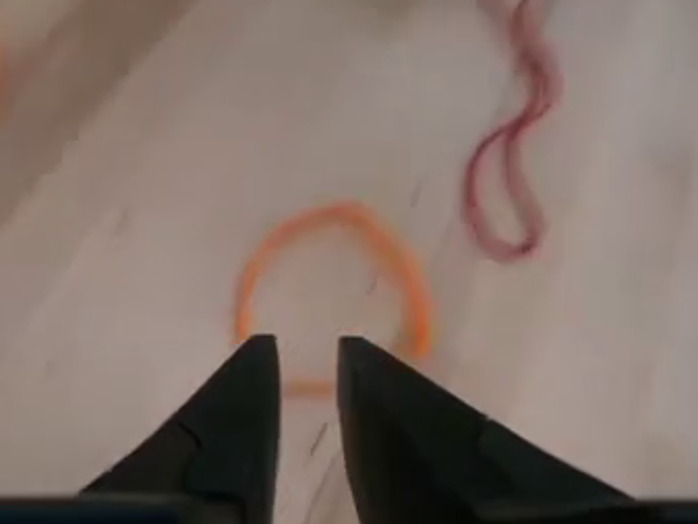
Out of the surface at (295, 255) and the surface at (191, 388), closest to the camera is the surface at (191, 388).
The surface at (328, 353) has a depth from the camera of 19.4 centimetres.
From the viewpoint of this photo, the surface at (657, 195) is 28.8 centimetres away.
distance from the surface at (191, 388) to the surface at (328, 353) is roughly 4.2 centimetres
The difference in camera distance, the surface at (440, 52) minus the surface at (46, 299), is 9.9 centimetres.
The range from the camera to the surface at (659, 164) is 29.6 centimetres.
